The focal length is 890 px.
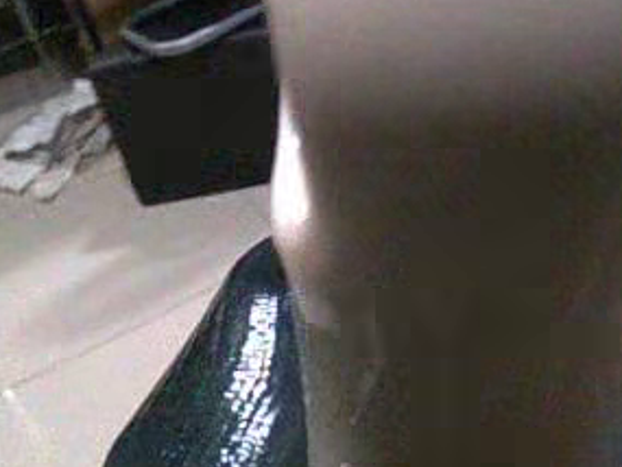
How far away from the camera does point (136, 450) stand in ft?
0.21

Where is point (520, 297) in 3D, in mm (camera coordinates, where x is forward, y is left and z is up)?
(55, -13, -4)

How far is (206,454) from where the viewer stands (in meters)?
0.06

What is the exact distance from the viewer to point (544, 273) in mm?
54

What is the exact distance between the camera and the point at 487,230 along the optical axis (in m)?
0.05

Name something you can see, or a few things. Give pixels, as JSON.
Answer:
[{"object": "broom handle", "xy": [535, 138]}]

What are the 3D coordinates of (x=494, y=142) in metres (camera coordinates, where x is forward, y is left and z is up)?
(0.049, -0.010, 0.005)

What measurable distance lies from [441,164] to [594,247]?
0.01 meters

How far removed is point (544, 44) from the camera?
0.05 m

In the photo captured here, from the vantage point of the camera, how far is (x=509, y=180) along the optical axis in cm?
5.0

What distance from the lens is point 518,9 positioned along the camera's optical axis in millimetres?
46

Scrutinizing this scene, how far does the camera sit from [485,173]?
50mm
